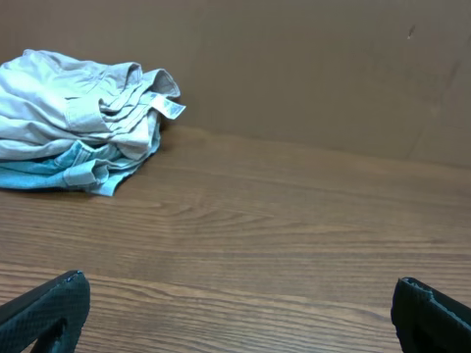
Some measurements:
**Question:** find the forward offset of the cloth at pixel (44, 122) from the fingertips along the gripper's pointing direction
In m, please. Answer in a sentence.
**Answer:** The approach-axis offset between the TCP and the cloth at pixel (44, 122) is 0.292 metres.

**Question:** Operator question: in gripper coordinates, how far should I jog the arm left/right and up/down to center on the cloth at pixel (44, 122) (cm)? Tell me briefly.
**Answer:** You'd move 23.5 centimetres to the left and 3.3 centimetres down.

